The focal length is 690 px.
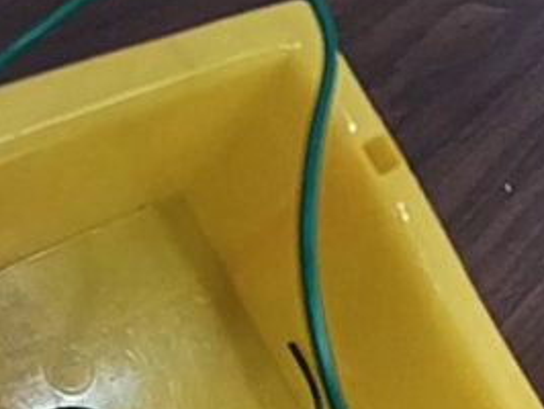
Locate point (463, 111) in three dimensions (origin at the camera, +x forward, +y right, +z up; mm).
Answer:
(248, 71, 35)

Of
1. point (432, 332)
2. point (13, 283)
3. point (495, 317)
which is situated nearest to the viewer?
point (432, 332)

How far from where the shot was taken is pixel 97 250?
0.174m

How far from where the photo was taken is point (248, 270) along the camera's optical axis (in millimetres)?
174

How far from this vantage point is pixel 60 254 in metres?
0.170

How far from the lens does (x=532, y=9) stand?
289mm

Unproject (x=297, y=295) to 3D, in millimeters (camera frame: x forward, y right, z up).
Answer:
(160, 6, -21)

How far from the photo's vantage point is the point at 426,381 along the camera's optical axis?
131mm

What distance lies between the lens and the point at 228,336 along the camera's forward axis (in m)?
0.181

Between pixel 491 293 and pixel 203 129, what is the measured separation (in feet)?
0.423

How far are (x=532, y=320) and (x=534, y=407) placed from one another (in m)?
0.116

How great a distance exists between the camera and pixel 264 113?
0.452 feet

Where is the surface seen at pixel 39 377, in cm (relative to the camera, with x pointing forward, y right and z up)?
(15.9, -5.7, -4.2)

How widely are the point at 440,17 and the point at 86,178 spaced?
178 millimetres

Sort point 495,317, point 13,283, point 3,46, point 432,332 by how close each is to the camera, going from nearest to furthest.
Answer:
point 432,332, point 13,283, point 3,46, point 495,317

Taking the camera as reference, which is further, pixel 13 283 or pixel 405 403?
pixel 13 283

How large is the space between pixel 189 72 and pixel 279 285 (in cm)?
6.6

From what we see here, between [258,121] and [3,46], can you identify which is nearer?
[258,121]

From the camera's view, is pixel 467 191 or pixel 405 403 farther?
pixel 467 191

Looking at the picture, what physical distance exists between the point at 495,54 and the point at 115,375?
19.5 cm

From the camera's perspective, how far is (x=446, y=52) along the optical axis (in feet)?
0.836

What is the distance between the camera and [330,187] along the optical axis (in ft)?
0.431

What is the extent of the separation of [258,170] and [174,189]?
0.038 m
